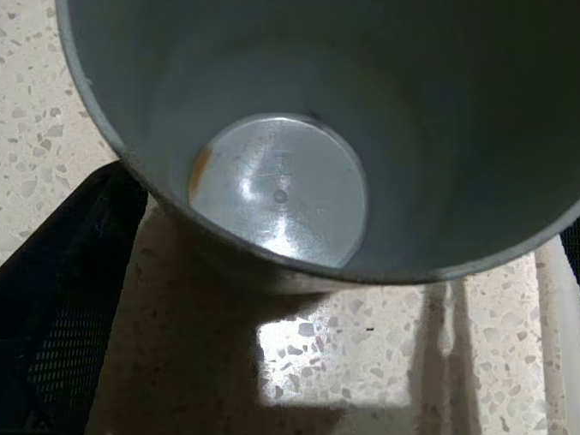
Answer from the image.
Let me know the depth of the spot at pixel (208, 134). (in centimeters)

Approximately 16.8 centimeters.

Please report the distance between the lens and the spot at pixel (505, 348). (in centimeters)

The spot at pixel (505, 348) sits about 17.3 centimeters away.

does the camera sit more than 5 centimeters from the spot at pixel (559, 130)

Yes

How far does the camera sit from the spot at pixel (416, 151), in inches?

Its depth is about 6.0 inches.

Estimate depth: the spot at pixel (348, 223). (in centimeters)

About 16.6 centimeters from the camera.

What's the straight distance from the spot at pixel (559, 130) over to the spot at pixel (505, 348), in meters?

About 0.098 meters apart.

